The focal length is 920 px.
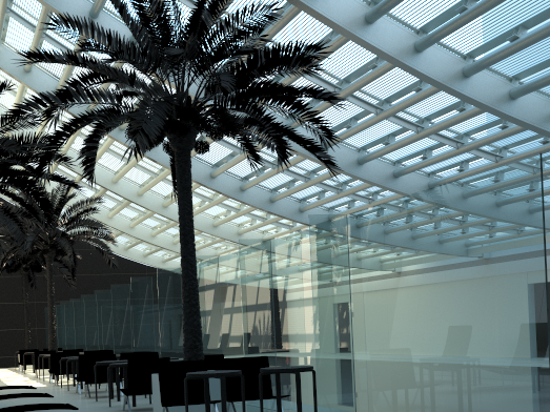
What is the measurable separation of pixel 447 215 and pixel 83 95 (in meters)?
6.83

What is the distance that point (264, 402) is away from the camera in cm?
1370

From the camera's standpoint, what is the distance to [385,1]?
570 inches

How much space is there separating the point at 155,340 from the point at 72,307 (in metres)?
11.5

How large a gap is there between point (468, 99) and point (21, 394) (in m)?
8.69

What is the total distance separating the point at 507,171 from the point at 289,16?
8512mm

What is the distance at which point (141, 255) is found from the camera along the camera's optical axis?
44.2 meters

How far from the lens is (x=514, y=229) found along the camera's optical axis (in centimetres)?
811

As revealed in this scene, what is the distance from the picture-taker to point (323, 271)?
36.9 feet

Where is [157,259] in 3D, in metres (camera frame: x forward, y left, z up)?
(44.41, 5.69, -2.59)

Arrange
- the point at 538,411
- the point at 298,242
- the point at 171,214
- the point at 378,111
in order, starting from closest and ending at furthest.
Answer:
the point at 538,411 → the point at 298,242 → the point at 378,111 → the point at 171,214

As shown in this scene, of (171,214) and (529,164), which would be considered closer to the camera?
(529,164)

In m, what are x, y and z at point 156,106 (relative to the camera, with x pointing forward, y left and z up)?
(12.88, 1.63, 1.33)

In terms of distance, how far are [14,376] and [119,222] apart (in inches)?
345

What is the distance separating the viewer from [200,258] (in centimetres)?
1662

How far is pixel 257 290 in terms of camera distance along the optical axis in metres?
13.9

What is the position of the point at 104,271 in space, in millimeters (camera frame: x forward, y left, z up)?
(43981, 8164, -3166)

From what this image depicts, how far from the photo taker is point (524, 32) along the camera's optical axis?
14.4 m

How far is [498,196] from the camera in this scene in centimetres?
835

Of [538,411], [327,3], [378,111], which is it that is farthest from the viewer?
[378,111]

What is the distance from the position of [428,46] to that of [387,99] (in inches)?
136

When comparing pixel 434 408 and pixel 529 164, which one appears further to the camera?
pixel 434 408

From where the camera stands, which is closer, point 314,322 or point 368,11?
point 314,322
